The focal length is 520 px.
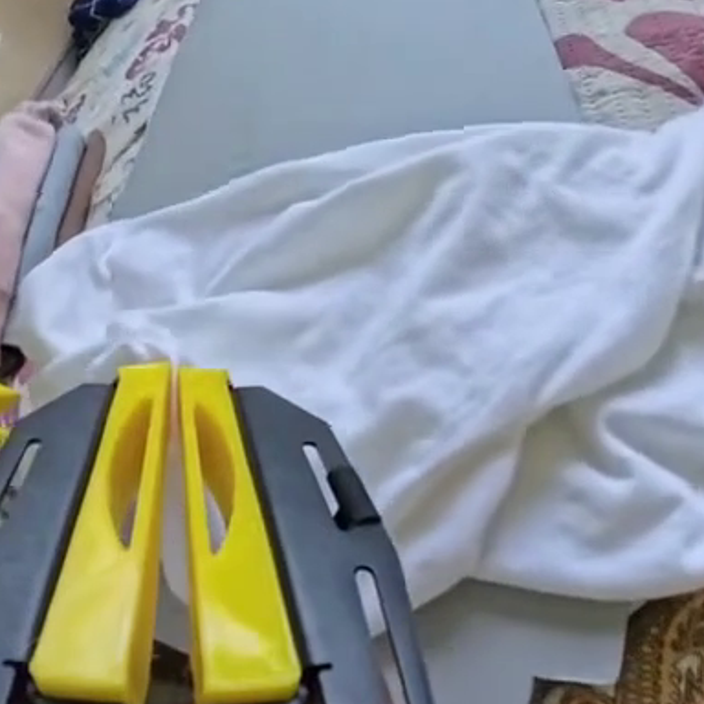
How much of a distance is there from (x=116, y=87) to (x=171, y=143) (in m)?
0.673

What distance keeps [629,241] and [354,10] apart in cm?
44.2

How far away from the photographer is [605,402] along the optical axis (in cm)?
25.5

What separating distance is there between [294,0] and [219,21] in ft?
0.768

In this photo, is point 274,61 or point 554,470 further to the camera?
point 274,61

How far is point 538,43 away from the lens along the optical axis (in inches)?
14.83

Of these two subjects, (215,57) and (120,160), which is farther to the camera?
(120,160)

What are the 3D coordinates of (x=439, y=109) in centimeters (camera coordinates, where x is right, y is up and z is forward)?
(7.9, 19.2, 40.5)

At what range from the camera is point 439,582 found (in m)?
0.249

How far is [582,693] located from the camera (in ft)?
0.731

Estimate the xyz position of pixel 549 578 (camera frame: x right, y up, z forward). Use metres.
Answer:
(0.099, -0.102, 0.232)

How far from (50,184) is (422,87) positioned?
754 mm

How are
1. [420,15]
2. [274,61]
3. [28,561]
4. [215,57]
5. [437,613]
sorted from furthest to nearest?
1. [215,57]
2. [274,61]
3. [420,15]
4. [437,613]
5. [28,561]

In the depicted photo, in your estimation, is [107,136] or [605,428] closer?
[605,428]

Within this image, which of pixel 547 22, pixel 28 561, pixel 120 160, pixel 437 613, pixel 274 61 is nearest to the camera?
pixel 28 561

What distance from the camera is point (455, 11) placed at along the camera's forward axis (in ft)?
1.462

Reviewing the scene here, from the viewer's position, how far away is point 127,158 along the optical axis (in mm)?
871

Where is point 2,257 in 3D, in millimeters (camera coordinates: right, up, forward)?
(-571, 171, 723)

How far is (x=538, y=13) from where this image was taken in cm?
38.8

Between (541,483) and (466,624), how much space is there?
77mm

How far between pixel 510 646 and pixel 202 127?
66.2 centimetres

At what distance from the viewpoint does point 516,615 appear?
0.764 feet

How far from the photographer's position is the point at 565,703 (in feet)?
0.738
